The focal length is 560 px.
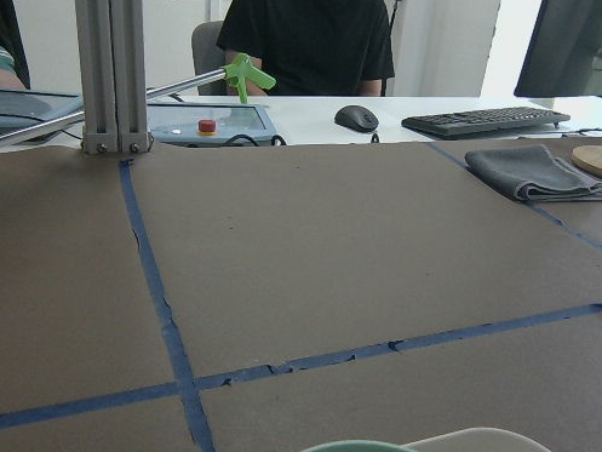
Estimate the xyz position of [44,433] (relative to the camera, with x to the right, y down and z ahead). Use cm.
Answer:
(-12.1, 9.8, 27.0)

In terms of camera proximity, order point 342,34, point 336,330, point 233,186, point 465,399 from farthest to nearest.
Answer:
point 342,34, point 233,186, point 336,330, point 465,399

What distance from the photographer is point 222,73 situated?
116.5 cm

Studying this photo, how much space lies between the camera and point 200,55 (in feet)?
5.417

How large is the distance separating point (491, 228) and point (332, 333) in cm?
24.8

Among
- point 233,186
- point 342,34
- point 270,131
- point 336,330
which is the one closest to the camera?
point 336,330

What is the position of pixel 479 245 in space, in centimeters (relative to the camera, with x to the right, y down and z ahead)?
(16.0, 1.7, 49.8)

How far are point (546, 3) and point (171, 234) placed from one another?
74.8 cm

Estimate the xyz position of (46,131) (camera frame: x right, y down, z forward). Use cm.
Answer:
(-39.2, -14.6, 89.5)

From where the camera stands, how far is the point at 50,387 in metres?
0.298

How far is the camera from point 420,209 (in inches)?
22.15

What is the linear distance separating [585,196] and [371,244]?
0.303 meters

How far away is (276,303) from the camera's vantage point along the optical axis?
0.386 metres

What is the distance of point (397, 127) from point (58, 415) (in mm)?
1072

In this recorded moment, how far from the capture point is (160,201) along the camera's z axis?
1.720 feet

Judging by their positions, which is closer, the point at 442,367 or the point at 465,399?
the point at 465,399

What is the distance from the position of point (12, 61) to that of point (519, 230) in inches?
52.63

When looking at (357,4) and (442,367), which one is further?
(357,4)

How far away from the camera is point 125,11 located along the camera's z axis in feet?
1.830

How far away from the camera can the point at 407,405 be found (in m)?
0.305

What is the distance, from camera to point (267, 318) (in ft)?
1.215

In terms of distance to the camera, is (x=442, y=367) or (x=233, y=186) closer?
(x=442, y=367)

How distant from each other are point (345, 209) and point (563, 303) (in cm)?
21.5
